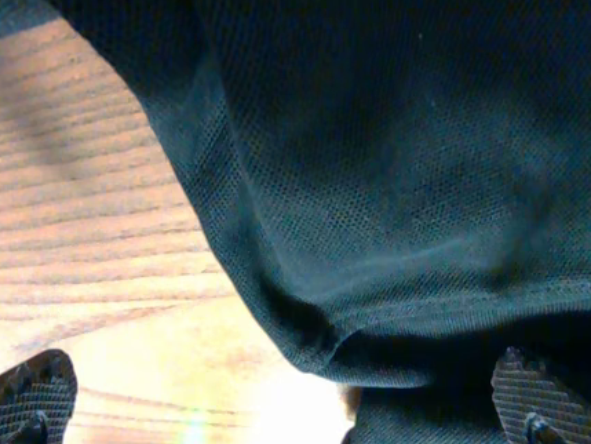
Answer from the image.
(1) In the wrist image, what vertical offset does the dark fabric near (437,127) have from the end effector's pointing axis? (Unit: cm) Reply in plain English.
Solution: 4.9 centimetres up.
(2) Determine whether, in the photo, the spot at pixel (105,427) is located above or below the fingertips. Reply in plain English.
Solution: The spot at pixel (105,427) appears below the fingertips in the photo.
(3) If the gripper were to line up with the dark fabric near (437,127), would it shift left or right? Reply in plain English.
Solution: From what I can see, right.
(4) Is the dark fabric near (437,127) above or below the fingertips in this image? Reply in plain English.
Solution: The dark fabric near (437,127) appears above the fingertips in the image.
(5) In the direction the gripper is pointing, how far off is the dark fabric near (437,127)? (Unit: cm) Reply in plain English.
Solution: Something like 1.3 centimetres.
